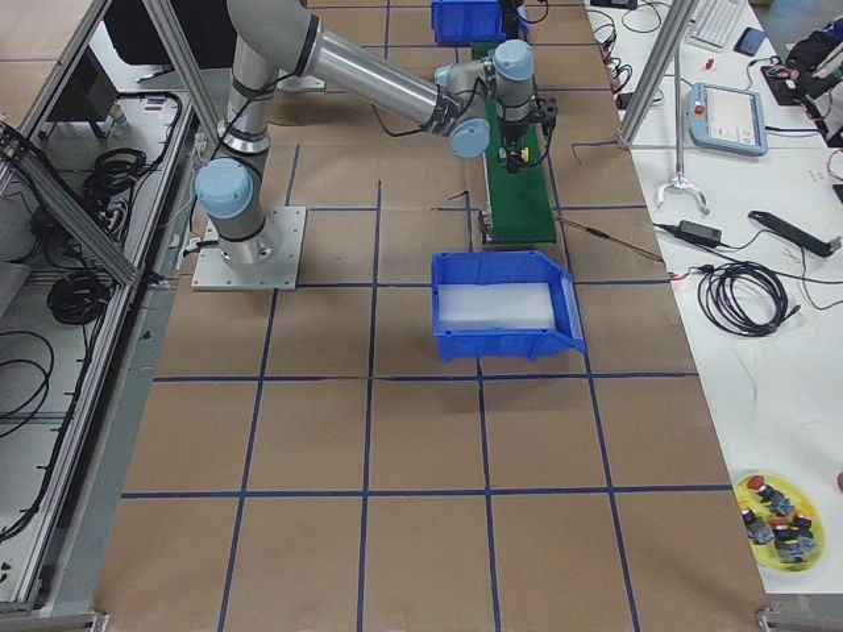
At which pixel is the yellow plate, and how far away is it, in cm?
(781, 514), 96.7 cm
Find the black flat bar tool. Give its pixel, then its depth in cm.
(773, 224), 134.5 cm
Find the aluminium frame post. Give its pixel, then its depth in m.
(676, 26), 1.098 m
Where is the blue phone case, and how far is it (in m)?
(751, 38), 1.855 m
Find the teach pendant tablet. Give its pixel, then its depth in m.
(721, 117), 1.527 m
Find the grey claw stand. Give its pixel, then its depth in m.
(680, 182), 1.419 m
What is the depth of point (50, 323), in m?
1.873
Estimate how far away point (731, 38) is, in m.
1.781
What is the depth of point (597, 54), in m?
1.636
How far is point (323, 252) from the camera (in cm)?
122.8
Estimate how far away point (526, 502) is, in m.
0.933
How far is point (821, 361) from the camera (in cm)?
115.0
